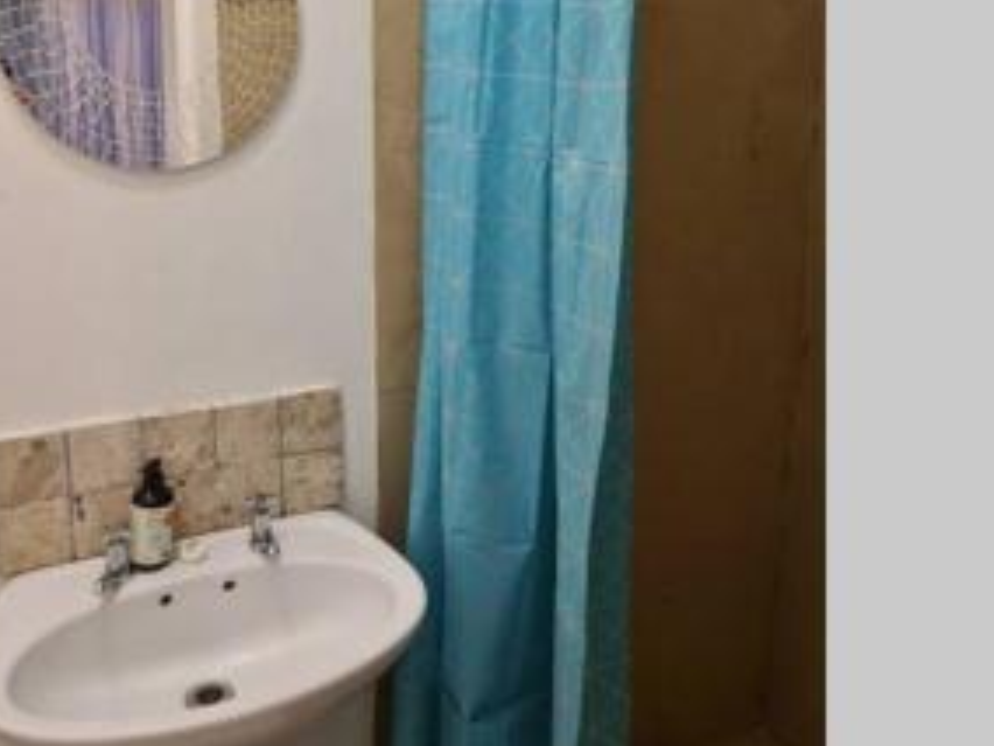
Tell me how far it is between the sink bowl at <194, 653> and the tiled backsplash at <197, 467>. (in m) Return JSON.
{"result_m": 0.22}
Which of the spot at pixel <754, 513> and the sink bowl at <194, 653> is at the front, depth-wise? Return JSON.
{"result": "sink bowl at <194, 653>"}
Determine the distance from the spot at pixel <173, 628> to the spot at pixel <754, 513>. (in m) Return JSON.
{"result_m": 1.08}
